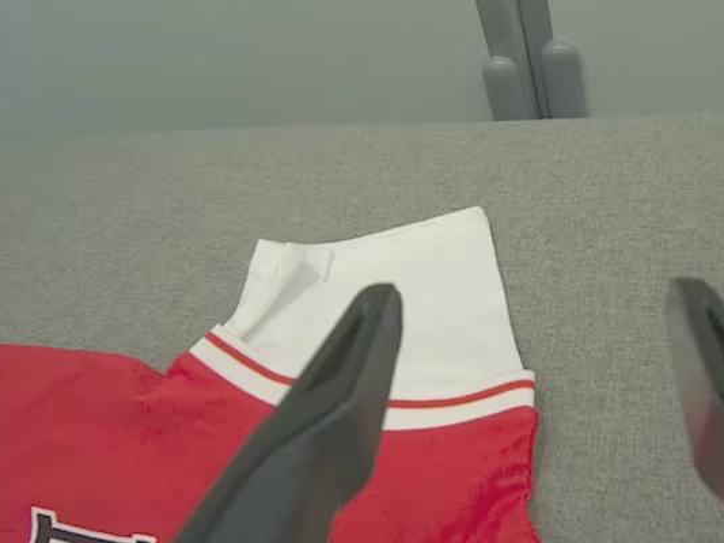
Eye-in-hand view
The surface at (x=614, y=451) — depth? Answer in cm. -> 23.2 cm.
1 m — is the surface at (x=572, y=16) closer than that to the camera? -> Yep.
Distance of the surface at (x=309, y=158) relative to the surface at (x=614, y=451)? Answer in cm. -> 26.7 cm.
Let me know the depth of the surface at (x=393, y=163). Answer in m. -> 0.394 m.
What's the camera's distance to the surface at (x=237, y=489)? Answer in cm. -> 7.4 cm.
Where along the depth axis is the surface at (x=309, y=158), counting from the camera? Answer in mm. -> 427 mm.
